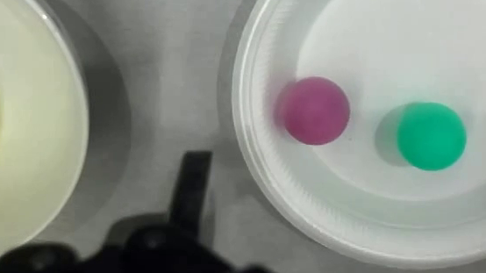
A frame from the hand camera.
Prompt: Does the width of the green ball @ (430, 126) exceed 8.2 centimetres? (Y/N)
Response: N

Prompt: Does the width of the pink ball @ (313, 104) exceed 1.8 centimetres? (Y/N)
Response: Y

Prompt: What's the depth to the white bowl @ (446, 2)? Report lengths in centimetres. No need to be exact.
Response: It's about 37 centimetres away.

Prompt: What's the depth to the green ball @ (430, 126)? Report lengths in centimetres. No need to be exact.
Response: Estimated at 37 centimetres.

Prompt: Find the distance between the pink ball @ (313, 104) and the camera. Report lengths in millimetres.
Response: It's roughly 359 millimetres from the lens.

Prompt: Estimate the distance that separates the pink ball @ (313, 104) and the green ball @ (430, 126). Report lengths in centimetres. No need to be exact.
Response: 7 centimetres or so.

